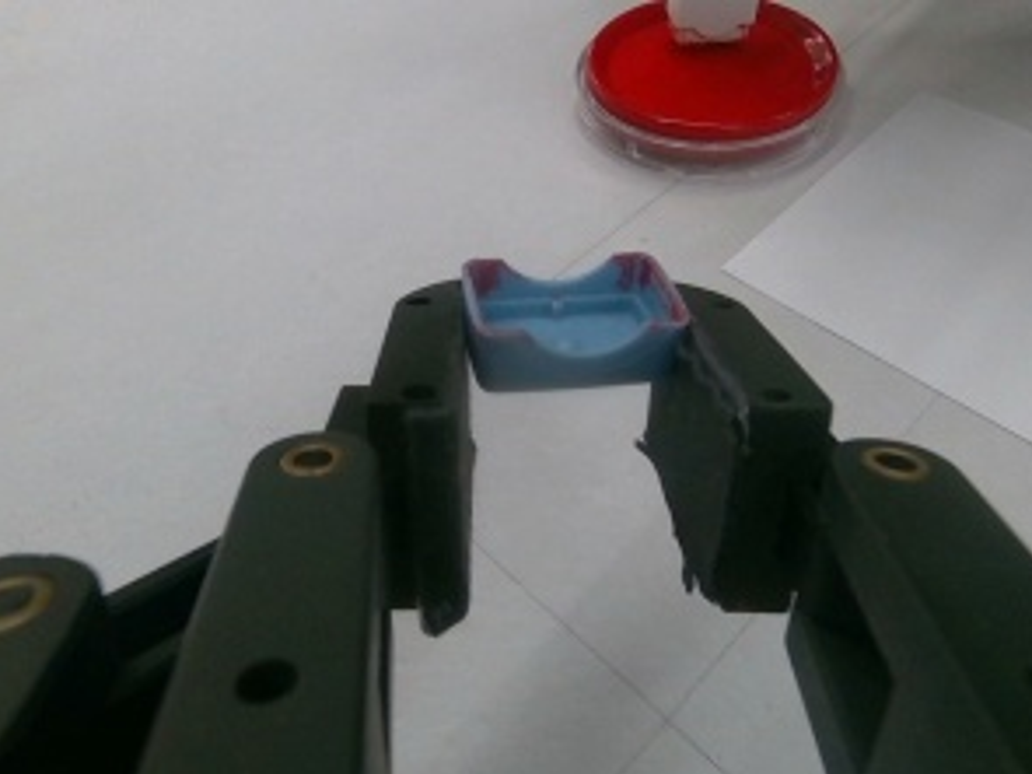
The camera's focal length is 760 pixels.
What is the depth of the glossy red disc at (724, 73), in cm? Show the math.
True size ≈ 7.4 cm
Edges: (585, 73), (837, 73)
Size in pixels = 837 - 585 = 252 px
Distance from the camera = focal length · true size / size in pixels = 760 · 7.4 / 252 = 22.3 cm
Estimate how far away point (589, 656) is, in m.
0.144
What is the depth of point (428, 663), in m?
0.145
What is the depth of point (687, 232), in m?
0.209
